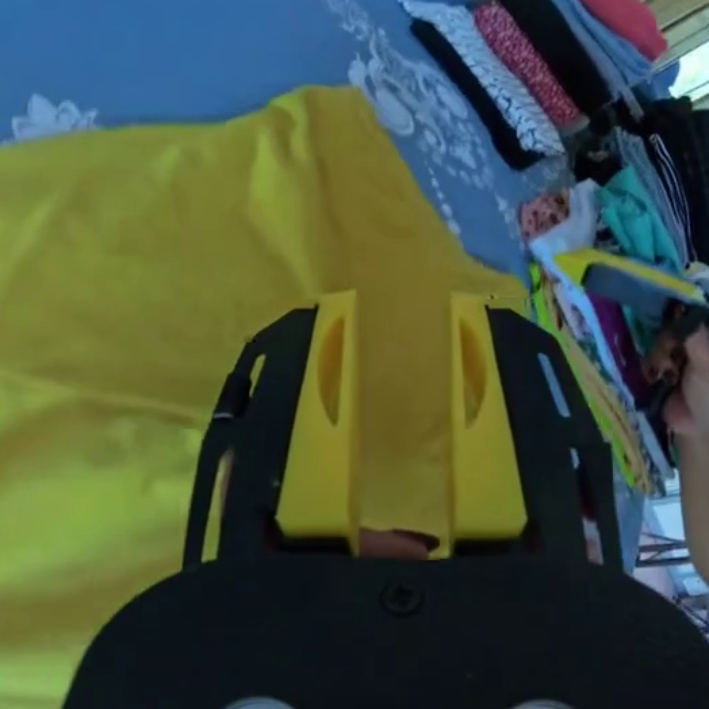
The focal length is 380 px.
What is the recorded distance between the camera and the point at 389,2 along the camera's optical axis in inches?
20.49

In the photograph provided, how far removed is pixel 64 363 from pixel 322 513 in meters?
0.168

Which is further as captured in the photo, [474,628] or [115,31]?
[115,31]

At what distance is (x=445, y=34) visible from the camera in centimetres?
56.1

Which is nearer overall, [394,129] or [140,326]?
[140,326]

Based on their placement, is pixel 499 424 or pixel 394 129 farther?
pixel 394 129

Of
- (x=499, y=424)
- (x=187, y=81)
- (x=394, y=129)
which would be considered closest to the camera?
(x=499, y=424)

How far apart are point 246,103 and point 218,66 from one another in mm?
45

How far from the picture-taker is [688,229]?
28.84 inches

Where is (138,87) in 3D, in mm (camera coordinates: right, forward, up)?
(-166, 212, 187)

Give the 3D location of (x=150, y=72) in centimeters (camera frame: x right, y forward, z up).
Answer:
(-16.4, 21.9, 20.6)

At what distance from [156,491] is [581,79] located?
3.670ft

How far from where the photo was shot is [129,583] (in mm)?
149

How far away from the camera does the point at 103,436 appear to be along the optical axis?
0.545ft

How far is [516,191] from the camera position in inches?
21.92

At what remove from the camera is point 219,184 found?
9.53 inches

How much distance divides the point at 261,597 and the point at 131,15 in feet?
1.296

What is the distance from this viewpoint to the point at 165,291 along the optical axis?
0.203 metres

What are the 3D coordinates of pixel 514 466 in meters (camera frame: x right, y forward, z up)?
(0.032, 0.071, -0.023)

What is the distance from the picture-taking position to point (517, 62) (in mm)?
721

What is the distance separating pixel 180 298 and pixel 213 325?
2.5 centimetres

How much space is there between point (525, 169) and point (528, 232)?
0.176 meters

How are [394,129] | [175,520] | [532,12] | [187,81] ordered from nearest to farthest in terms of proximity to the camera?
[175,520] → [187,81] → [394,129] → [532,12]
